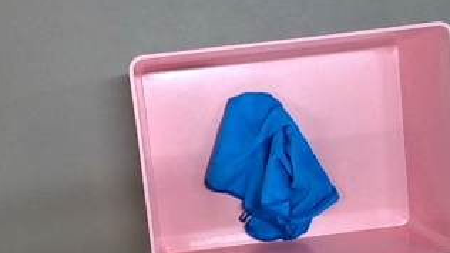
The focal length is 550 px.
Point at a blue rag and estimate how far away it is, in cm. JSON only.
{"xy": [265, 164], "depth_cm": 60.6}
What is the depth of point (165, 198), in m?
0.65
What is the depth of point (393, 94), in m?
0.64
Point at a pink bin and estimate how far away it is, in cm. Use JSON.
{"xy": [370, 97], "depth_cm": 63.8}
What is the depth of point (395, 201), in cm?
65.4
